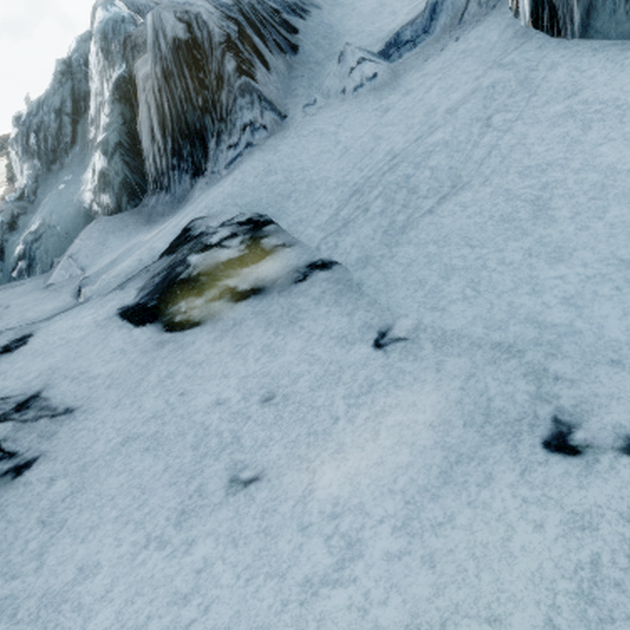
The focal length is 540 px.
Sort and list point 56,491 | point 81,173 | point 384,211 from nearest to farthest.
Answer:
1. point 56,491
2. point 384,211
3. point 81,173

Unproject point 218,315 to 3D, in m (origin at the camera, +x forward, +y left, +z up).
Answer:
(3.96, 0.73, -0.02)

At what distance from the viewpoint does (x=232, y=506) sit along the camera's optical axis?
216cm

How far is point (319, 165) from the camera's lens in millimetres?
5868

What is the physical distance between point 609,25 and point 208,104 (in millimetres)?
5171

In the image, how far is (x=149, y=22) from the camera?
26.7 feet

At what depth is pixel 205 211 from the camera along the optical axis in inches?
254

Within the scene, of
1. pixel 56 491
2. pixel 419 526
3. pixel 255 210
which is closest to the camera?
pixel 419 526

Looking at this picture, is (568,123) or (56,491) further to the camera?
(568,123)

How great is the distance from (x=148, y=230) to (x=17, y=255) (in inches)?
148

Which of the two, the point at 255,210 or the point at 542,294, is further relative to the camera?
the point at 255,210

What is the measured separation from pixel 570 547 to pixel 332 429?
3.67 feet

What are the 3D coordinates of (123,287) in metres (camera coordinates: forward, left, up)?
(5.35, 1.95, 0.27)

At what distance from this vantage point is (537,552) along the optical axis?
1.58 meters

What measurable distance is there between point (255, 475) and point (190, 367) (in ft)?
4.21

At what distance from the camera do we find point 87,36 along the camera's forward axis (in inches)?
493

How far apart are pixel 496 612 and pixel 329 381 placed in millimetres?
1515

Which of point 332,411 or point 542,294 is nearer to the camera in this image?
point 332,411

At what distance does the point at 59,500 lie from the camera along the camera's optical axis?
247cm

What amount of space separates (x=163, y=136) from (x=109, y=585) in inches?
307

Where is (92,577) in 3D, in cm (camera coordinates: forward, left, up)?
(198, 87, -102)

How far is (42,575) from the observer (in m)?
2.04

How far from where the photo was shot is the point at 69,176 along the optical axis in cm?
1085
